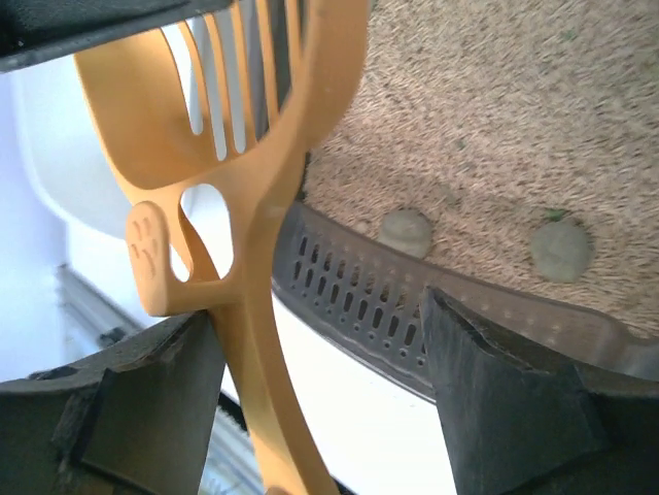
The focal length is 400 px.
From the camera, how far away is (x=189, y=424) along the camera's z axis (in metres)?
0.105

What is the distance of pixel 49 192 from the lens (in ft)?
1.443

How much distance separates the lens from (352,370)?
1.073 feet

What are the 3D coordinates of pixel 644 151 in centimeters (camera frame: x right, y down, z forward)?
(14.3, -4.4, 18.3)

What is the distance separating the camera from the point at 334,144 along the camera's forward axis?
0.276 meters

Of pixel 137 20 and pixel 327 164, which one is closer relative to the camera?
pixel 137 20

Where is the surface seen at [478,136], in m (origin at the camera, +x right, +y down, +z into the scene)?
(0.081, -0.062, 0.225)

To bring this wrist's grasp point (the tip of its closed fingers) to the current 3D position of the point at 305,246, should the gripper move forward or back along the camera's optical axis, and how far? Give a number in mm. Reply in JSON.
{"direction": "forward", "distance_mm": 93}

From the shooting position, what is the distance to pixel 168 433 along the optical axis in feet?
0.294

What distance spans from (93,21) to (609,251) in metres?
0.225

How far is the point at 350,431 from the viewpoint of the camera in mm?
340

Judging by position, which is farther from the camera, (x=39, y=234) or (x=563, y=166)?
(x=39, y=234)

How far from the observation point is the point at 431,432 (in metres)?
0.291

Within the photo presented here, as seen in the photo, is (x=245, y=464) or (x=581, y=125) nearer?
(x=581, y=125)

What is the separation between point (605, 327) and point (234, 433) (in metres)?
0.401

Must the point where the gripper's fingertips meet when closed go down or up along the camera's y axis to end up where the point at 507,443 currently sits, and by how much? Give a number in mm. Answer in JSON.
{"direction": "down", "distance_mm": 23}

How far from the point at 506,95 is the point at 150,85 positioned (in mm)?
175

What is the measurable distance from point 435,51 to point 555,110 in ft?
0.252

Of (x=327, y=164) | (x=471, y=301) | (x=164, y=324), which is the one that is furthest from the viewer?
(x=327, y=164)

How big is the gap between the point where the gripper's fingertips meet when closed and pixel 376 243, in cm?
7.7

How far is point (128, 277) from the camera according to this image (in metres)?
0.546

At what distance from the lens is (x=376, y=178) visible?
0.262m

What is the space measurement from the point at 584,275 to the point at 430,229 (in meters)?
0.085

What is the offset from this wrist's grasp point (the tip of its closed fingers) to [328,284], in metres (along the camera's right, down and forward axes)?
(0.000, 0.004, 0.085)

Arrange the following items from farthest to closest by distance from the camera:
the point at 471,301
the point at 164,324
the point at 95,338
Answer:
the point at 95,338 → the point at 471,301 → the point at 164,324

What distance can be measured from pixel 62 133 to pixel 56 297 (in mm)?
363

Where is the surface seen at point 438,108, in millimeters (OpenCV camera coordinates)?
(63, -83, 239)
